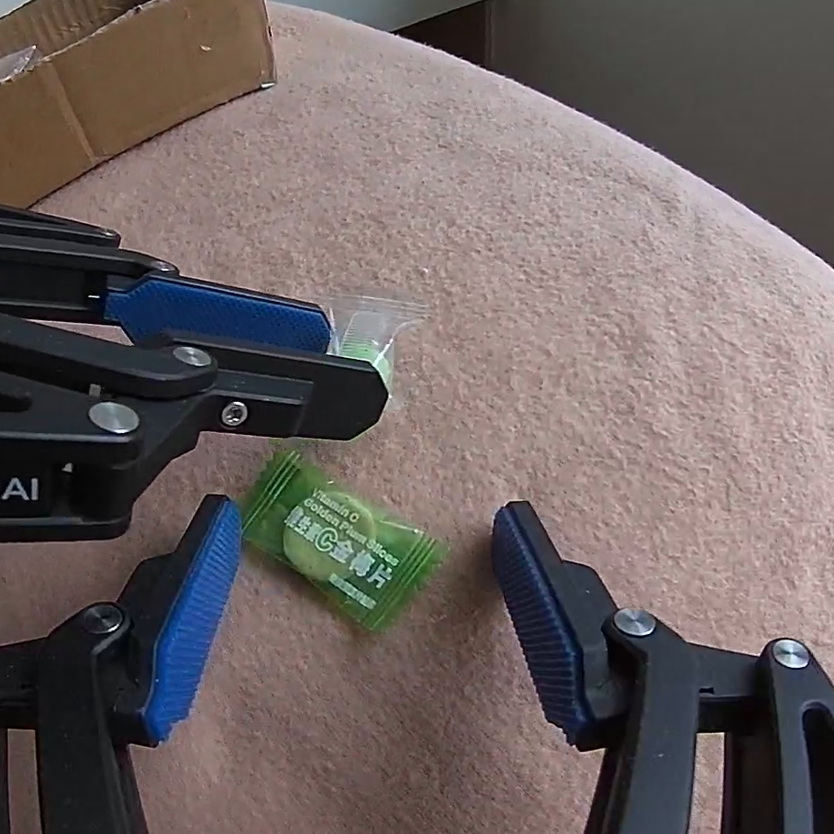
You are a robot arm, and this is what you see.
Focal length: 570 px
Is the measured width of the green candy wrapper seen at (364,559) below 4 cm?
Answer: Yes.
Is the cardboard box seen at (161,38) to the left or right of the green candy wrapper in the image?
Answer: left
in the photo, does the green candy wrapper have to go down or up to get to the cardboard box seen at (161,38)?
Answer: up
